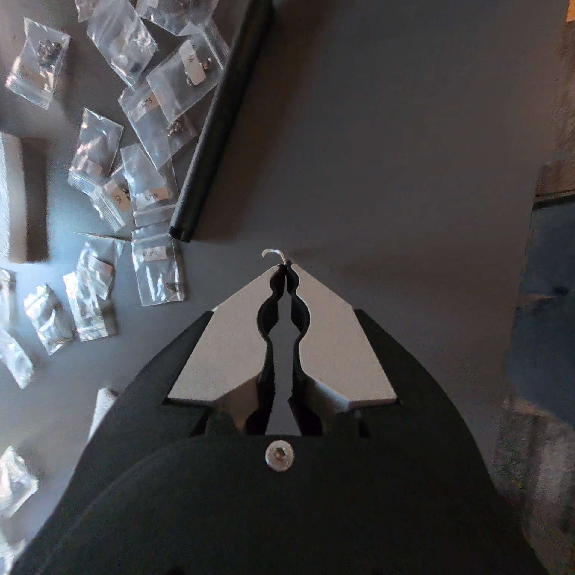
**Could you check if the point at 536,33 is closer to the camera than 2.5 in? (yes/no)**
No.

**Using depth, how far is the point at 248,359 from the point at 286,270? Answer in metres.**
Around 0.066 m.

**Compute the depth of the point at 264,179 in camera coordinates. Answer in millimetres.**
The depth is 163 mm.

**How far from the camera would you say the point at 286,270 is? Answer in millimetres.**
The point at 286,270 sits about 132 mm away.

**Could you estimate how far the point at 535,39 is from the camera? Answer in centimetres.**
It's about 11.9 cm away.

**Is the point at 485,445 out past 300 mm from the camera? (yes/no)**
No.

